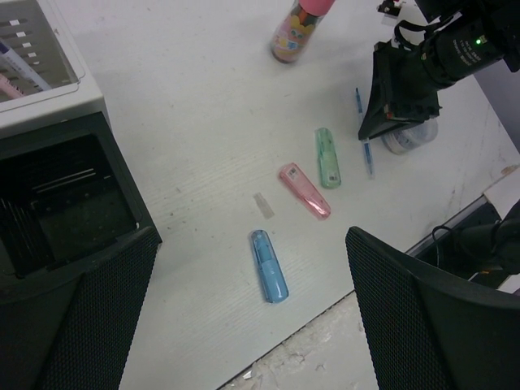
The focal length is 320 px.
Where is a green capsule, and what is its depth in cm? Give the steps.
Location: (327, 158)
Opposite edges: (321, 127), (331, 188)
Size in the image = √((331 − 321)² + (188 − 127)²) = 62 px
Actual size ≈ 8.6 cm
Depth = focal length × actual size ÷ size in the image = 320 × 8.6 ÷ 62 = 44.4 cm
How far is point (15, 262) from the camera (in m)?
0.197
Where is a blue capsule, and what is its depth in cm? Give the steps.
Location: (269, 275)
Opposite edges: (255, 231), (279, 302)
Size in the image = √((279 − 255)² + (302 − 231)²) = 75 px
Actual size ≈ 8.5 cm
Depth = focal length × actual size ÷ size in the image = 320 × 8.5 ÷ 75 = 36.3 cm
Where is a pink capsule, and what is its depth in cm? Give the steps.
Location: (305, 191)
Opposite edges: (284, 166), (326, 217)
Size in the image = √((326 − 284)² + (217 − 166)²) = 66 px
Actual size ≈ 8.7 cm
Depth = focal length × actual size ÷ size in the image = 320 × 8.7 ÷ 66 = 42.2 cm
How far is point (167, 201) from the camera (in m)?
0.359
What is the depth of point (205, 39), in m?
0.423
